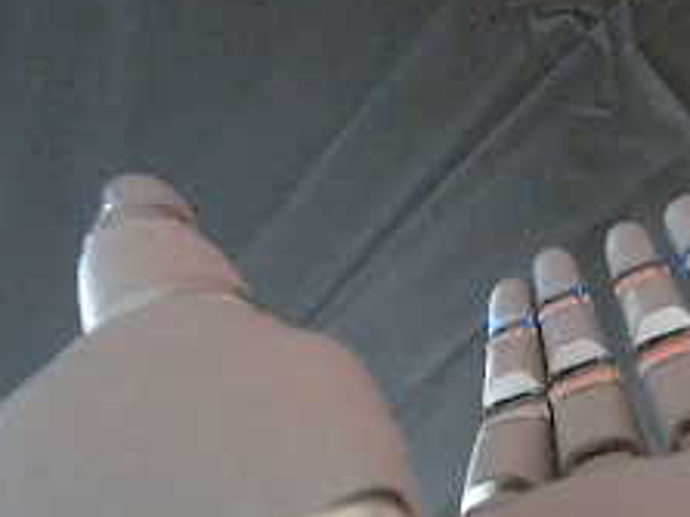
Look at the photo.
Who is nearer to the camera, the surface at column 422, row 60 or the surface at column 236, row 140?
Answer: the surface at column 422, row 60
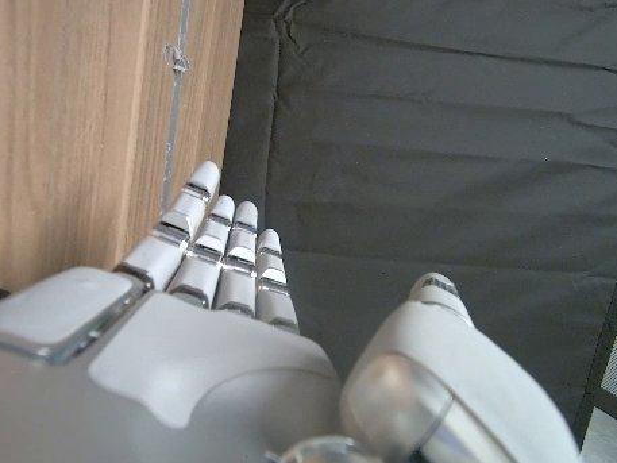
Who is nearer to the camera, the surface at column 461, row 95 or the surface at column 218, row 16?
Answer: the surface at column 218, row 16
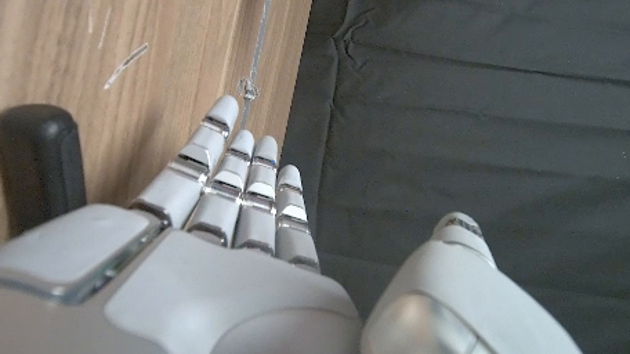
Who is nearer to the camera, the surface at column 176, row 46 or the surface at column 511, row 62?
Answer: the surface at column 176, row 46
